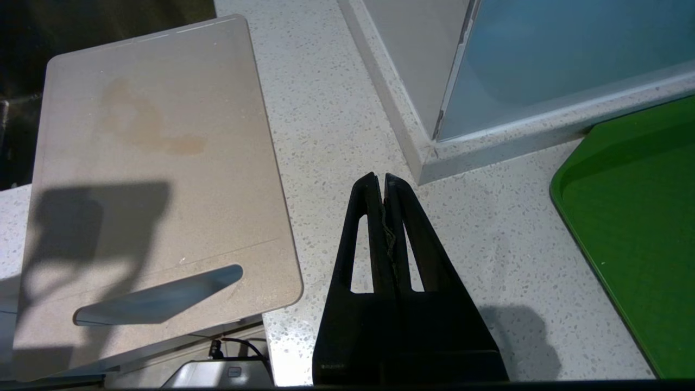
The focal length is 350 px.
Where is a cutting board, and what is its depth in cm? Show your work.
Pixel: (158, 162)
Edges: (28, 220), (277, 166)
Span in the image = sqrt((277 - 28)^2 + (220 - 166)^2) = 255 px
Real span: about 27.3 cm
Distance = focal length * real span / span in the image = 350 * 27.3 / 255 = 37.5 cm
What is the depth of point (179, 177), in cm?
38.7
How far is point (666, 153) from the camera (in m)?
0.369
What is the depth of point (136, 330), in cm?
32.3
